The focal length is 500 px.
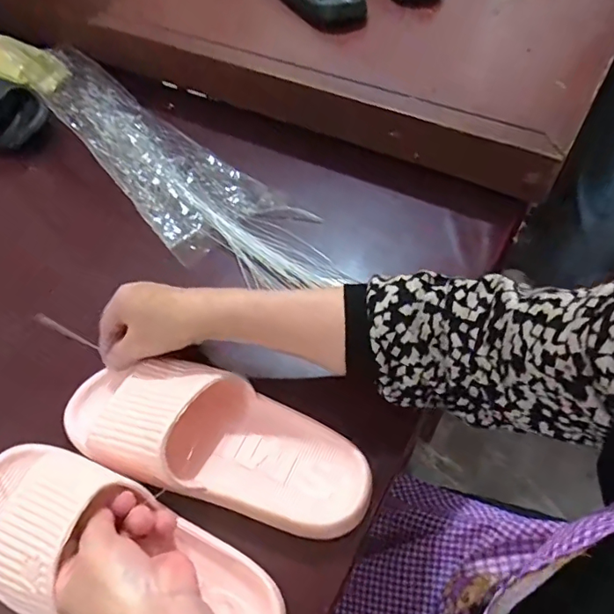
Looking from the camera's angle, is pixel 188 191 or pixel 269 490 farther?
pixel 188 191

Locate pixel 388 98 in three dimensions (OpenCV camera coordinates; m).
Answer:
(0.095, -0.244, 0.584)

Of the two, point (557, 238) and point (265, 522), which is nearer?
point (265, 522)

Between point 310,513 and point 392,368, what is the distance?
0.404 feet

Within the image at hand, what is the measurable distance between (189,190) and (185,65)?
0.22 m

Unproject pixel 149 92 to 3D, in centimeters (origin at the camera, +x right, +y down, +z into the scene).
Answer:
(-23.3, -31.6, 73.8)

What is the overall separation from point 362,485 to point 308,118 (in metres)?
0.47

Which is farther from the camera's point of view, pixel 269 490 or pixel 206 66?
pixel 206 66

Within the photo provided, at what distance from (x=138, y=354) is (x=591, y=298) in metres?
0.34

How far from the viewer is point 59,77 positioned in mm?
736

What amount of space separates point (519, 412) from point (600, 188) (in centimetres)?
81.6

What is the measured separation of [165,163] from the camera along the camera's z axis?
24.22 inches

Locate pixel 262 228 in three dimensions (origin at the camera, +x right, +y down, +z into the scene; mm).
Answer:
(-50, -89, 565)

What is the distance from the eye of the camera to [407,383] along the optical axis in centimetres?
37.4

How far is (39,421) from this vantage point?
1.877 feet

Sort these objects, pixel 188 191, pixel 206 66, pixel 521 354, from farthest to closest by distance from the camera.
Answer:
pixel 206 66
pixel 188 191
pixel 521 354

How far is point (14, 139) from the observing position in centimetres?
66.7

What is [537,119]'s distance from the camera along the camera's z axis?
845mm

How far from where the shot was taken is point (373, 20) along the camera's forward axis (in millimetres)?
766

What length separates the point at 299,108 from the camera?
2.119 ft

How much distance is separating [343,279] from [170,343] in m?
0.20

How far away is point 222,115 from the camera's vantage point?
2.346 feet

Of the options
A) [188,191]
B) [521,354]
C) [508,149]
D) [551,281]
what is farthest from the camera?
[551,281]
